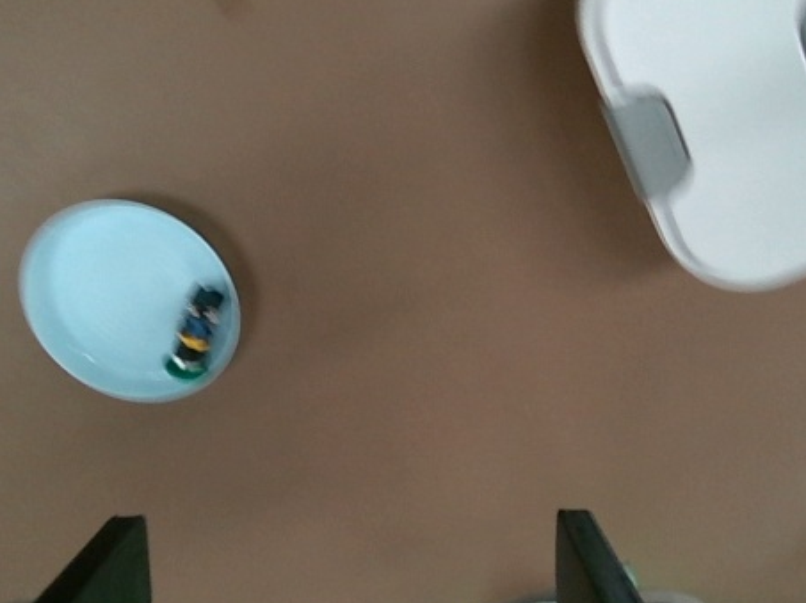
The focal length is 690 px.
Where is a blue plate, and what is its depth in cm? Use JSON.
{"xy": [112, 269], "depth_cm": 59.5}
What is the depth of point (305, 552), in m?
0.701
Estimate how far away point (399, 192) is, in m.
0.565
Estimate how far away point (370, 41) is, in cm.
52.4
